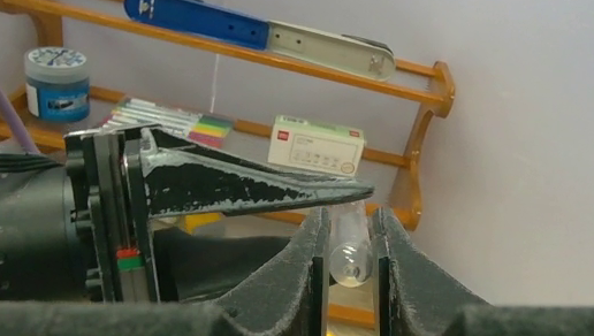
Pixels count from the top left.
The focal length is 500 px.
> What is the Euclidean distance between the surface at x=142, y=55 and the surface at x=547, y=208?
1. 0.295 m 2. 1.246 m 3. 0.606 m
3
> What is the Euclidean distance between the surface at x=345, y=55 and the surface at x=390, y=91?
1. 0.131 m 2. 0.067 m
2
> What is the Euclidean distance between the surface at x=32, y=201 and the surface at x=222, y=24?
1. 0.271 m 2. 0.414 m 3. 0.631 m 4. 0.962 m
2
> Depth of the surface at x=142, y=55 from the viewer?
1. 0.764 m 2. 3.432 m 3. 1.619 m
1
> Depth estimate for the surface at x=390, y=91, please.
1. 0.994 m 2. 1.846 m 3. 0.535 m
3
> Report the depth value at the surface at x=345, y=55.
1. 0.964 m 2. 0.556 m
2
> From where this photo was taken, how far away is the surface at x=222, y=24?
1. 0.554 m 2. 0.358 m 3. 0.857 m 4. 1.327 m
1
